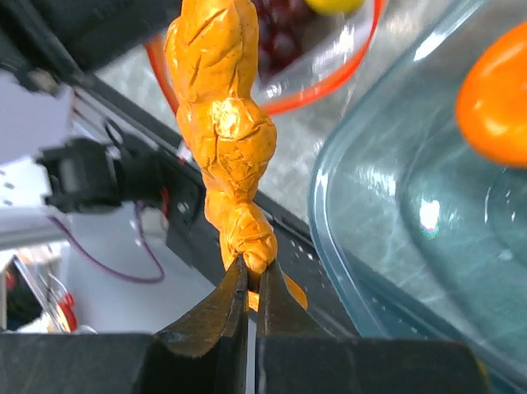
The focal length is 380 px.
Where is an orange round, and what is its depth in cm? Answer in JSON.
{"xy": [513, 105], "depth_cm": 20.7}
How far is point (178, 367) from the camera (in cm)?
4.2
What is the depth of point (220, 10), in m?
0.106
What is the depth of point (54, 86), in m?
0.192
